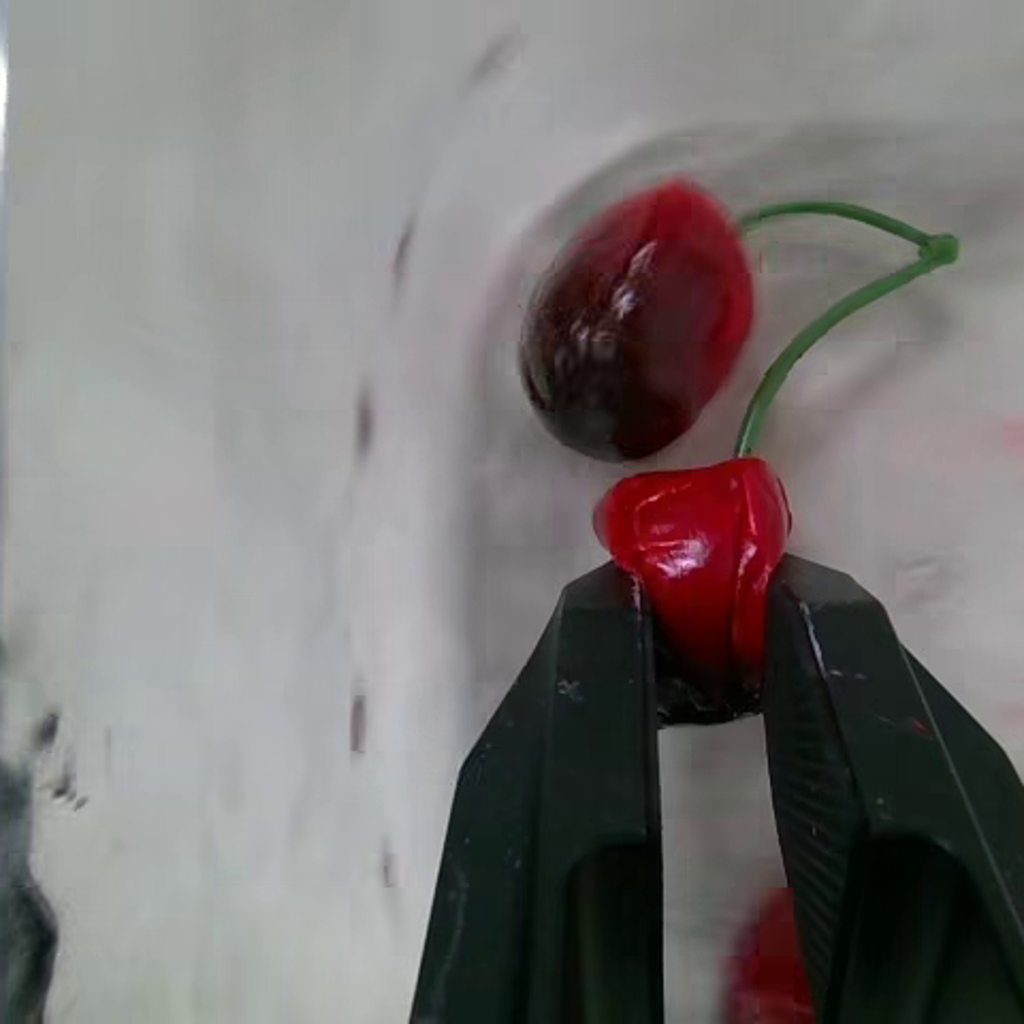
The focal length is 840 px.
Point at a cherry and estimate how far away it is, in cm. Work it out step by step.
Pixel: (638, 318)
Edge pixels: (554, 436), (724, 209)
Apparent size = sqrt((724 - 554)^2 + (436 - 209)^2) = 284 px
Real size ≈ 3.7 cm
Depth = focal length * real size / apparent size = 840 * 3.7 / 284 = 10.9 cm
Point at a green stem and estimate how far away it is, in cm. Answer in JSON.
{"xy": [937, 250], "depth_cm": 11.0}
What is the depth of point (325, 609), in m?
0.131
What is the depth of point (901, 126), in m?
0.109
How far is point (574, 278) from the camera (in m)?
0.104
